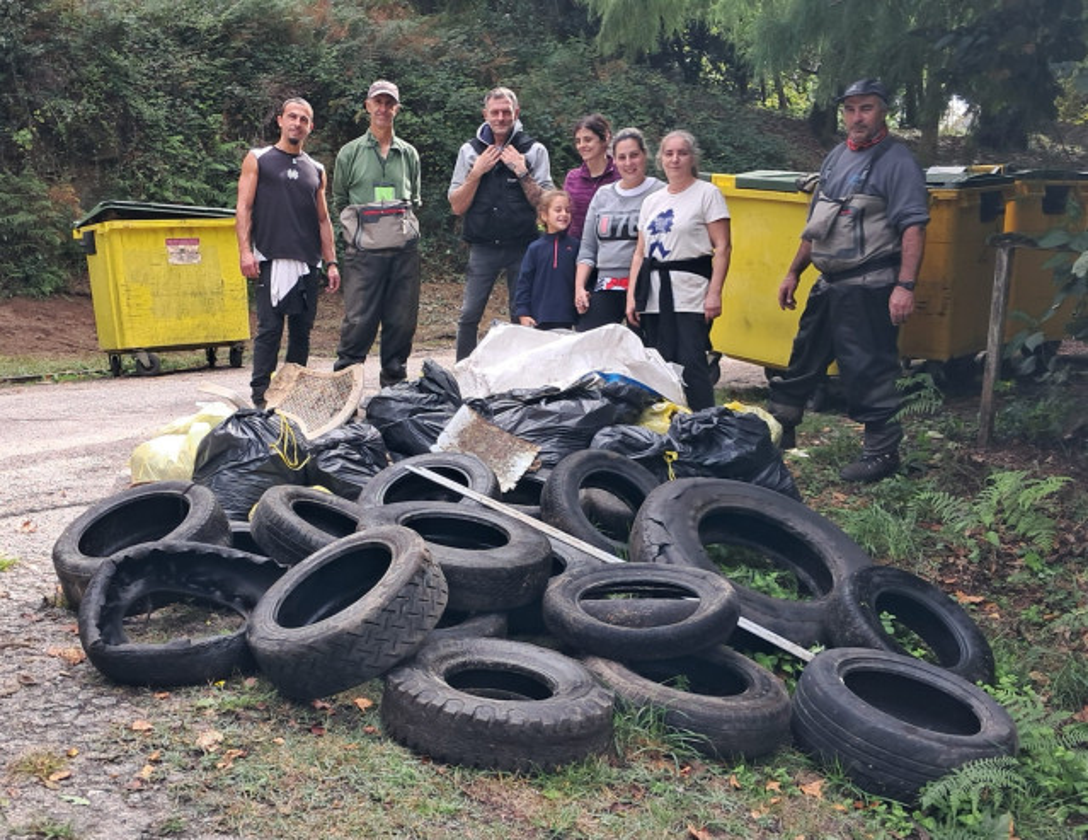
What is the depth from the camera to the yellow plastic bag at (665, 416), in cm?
716.8
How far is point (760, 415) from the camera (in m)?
7.404
